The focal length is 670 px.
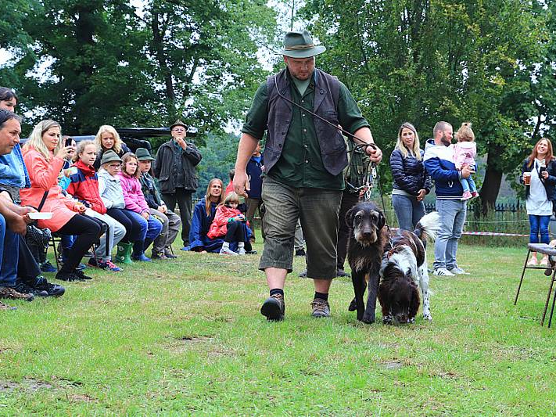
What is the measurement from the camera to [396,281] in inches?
225

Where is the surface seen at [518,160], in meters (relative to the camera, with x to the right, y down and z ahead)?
(8.88, -1.76, 24.79)

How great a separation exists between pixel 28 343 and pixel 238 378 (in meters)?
1.63

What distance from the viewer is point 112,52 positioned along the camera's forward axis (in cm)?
2934

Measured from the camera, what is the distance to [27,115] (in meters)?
30.6

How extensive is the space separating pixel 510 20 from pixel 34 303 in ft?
59.8

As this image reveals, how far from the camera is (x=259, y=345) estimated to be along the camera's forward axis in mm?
4700

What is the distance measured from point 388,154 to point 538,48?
20.5 ft

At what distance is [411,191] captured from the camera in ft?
30.8

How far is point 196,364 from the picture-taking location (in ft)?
13.6

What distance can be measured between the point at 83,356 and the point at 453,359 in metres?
2.39

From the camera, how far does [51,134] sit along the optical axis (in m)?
7.79

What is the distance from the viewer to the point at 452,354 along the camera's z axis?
4575 mm

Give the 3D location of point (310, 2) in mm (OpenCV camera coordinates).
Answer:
(1481, -9498, 31101)

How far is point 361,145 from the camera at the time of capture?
573cm

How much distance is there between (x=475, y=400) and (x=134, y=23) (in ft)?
101

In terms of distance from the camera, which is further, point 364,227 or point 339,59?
point 339,59

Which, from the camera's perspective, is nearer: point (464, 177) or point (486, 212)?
point (464, 177)

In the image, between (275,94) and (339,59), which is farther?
(339,59)

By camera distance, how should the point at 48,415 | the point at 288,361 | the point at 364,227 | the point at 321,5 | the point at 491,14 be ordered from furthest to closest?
the point at 321,5 > the point at 491,14 > the point at 364,227 > the point at 288,361 > the point at 48,415

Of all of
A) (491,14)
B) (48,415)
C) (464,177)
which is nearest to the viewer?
(48,415)

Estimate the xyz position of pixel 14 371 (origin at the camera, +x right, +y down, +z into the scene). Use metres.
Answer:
(-1.52, 0.94, 3.91)

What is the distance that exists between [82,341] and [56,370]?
0.76m
